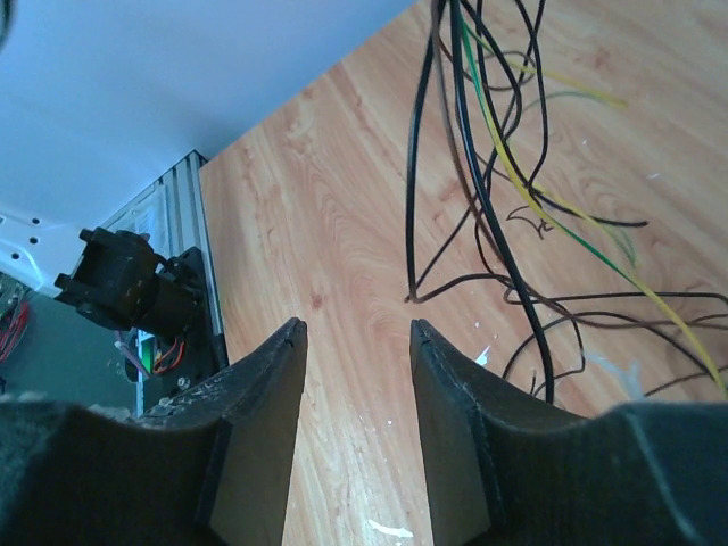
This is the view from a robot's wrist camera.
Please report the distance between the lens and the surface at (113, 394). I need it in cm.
52.9cm or so.
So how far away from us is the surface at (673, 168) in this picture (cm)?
32.9cm, roughly.
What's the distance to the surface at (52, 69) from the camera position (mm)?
Close to 549mm.
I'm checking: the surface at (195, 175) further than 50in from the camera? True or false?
False
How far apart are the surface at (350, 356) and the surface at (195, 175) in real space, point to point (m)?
Around 0.433m, point to point.
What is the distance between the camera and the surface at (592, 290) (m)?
Depth: 0.318m.
